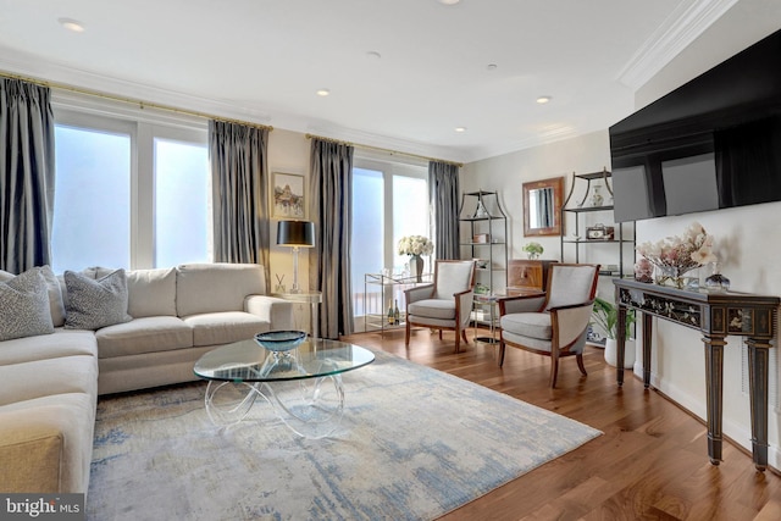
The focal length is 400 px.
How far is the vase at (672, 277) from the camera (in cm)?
246.5
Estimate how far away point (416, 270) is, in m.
5.26
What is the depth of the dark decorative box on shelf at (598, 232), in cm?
432.0
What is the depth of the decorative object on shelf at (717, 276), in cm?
218.2
